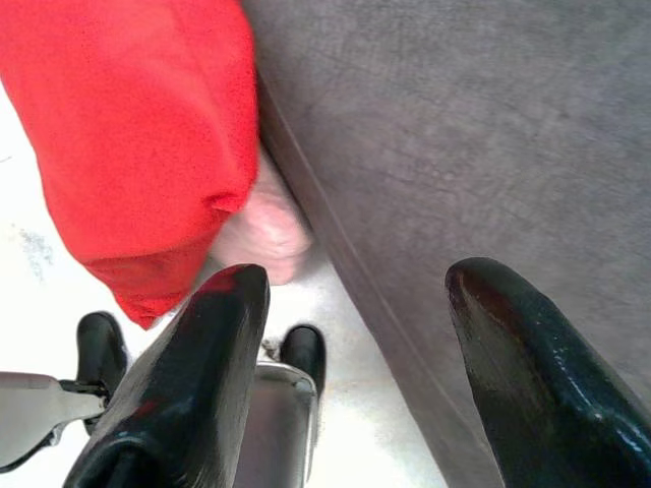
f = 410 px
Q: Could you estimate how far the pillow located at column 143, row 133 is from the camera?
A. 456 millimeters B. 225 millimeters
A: B
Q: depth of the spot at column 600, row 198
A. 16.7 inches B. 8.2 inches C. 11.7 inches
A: B
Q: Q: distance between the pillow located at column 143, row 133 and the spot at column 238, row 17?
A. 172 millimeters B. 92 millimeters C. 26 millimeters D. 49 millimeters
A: B
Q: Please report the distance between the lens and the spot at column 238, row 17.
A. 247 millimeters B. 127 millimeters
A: A
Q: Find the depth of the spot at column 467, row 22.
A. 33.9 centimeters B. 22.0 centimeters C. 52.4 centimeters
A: B
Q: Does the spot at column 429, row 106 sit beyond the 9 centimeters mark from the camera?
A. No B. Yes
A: B
